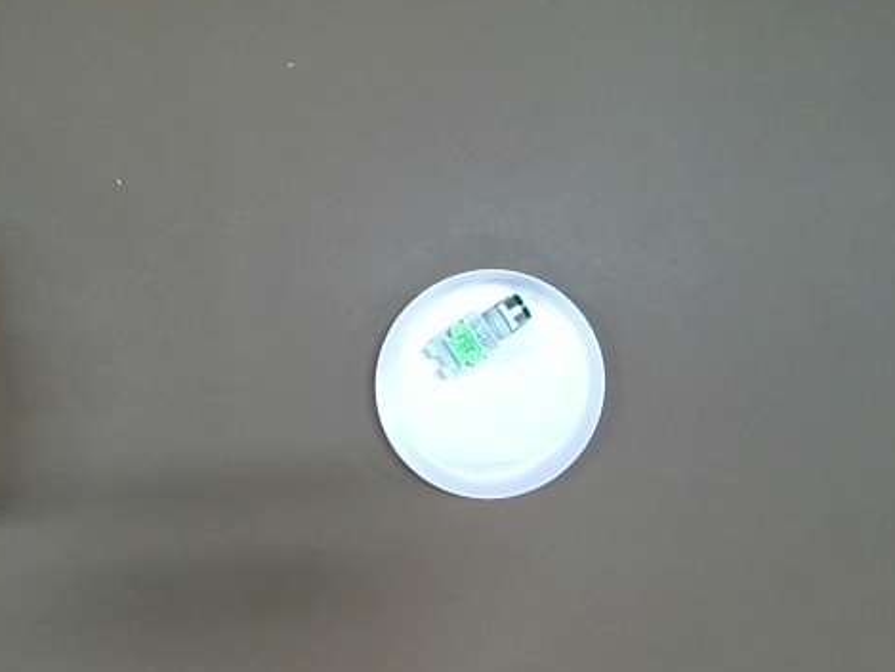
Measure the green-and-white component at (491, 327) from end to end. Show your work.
True size ≈ 8.0 cm
Opposite edges: (439, 362), (525, 305)
Apparent size = √((525 − 439)² + (362 − 305)²) = 103 px
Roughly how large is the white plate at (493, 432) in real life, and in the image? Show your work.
True size ≈ 18.3 cm
Opposite edges: (490, 270), (490, 497)
Apparent size = 497 − 270 = 227 px
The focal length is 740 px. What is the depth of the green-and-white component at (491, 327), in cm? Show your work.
Depth = focal length × true size / apparent size = 740 × 8.0 / 103 = 57.5 cm
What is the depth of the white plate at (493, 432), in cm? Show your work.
Depth = focal length × true size / apparent size = 740 × 18.3 / 227 = 59.7 cm
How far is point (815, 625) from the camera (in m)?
0.63
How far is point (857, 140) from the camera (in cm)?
57.9
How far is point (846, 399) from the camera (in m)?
0.60
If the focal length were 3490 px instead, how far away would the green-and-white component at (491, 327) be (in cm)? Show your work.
Depth = focal length × true size / apparent size = 3490 × 8.0 / 103 = 271.1 cm
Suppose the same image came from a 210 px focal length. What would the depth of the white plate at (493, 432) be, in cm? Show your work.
Depth = focal length × true size / apparent size = 210 × 18.3 / 227 = 16.9 cm
